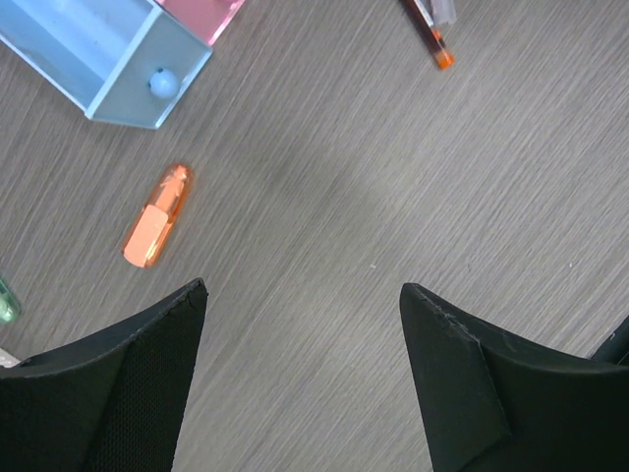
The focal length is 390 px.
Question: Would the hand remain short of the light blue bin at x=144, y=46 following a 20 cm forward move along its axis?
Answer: Nope

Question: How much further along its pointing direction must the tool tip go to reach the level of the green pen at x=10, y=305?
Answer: 8.0 cm

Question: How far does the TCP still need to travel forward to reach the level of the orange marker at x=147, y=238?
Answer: 10.6 cm

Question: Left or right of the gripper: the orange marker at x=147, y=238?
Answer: Left

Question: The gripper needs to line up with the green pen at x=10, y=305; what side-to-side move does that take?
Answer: Left 24.8 cm

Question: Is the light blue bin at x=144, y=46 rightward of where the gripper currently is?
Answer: Nope

